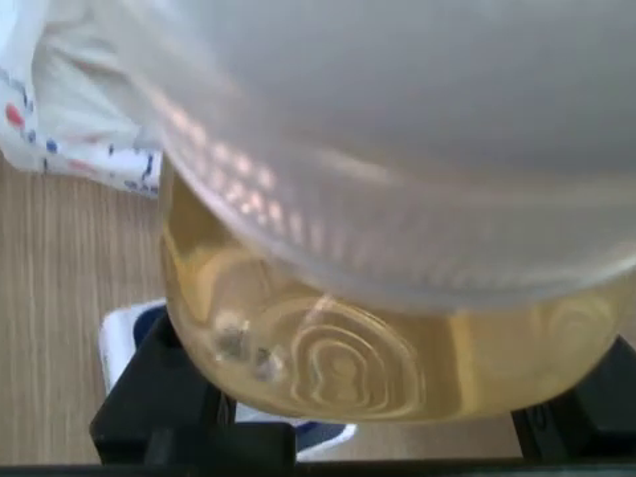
estimated depth of the spot at pixel 15,298 = 0.237 m
the spot at pixel 106,199/the spot at pixel 40,338 farther from lens = the spot at pixel 106,199
the spot at pixel 134,231 depth (from camera) = 0.279 m
the spot at pixel 54,456 camera distance = 0.216 m
the spot at pixel 92,231 camera range = 0.268 m
depth reading for the spot at pixel 100,241 = 0.268 m
